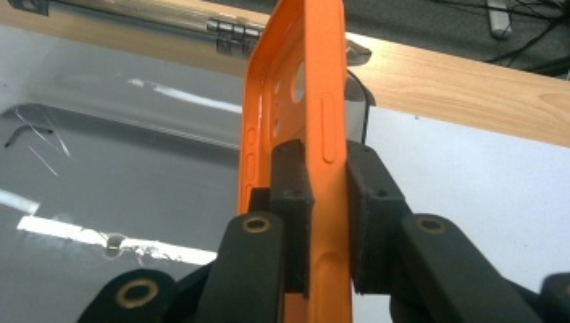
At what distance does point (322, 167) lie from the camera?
0.296 feet

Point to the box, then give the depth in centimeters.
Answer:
(84,194), 21.9 centimeters

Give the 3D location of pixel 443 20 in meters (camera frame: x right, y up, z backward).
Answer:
(0.649, 0.580, -1.413)

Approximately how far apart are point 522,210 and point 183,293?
0.26 m

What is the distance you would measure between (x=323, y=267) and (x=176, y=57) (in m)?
0.24

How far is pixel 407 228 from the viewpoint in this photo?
70mm

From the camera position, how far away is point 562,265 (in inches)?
8.99

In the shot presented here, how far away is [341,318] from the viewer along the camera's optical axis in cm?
7.9

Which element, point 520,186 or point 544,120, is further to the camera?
point 544,120

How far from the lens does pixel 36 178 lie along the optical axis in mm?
220

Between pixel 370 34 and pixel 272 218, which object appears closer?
pixel 272 218

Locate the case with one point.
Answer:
(302,105)

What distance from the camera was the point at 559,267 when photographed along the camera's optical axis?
22.7cm

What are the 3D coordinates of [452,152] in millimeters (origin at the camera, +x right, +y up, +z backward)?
(126, 7, -261)

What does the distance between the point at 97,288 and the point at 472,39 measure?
155.9 cm

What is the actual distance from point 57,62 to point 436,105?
0.31m

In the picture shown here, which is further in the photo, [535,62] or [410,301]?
[535,62]

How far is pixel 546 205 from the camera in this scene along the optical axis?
0.815ft

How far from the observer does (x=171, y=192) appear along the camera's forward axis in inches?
8.85
